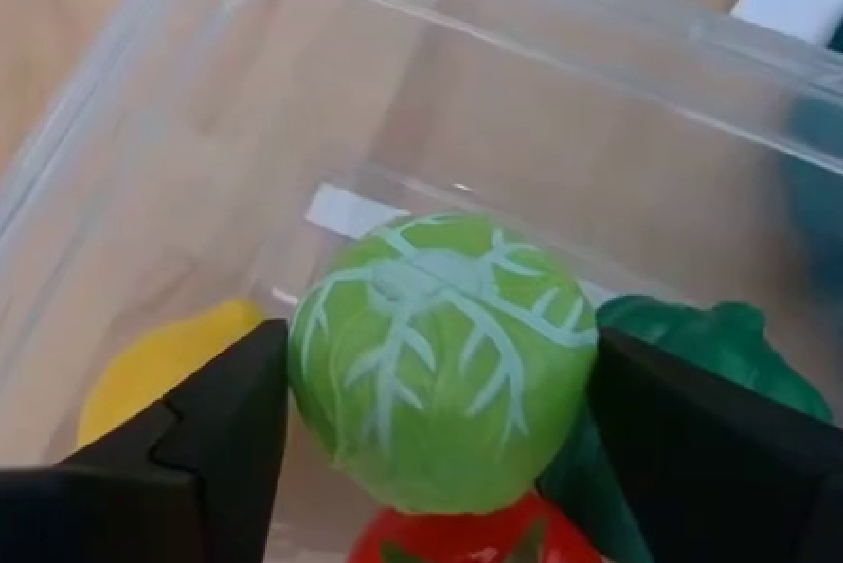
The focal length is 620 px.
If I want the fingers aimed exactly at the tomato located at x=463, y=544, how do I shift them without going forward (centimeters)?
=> right 0 centimeters, down 3 centimeters
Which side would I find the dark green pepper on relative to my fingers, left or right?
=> right
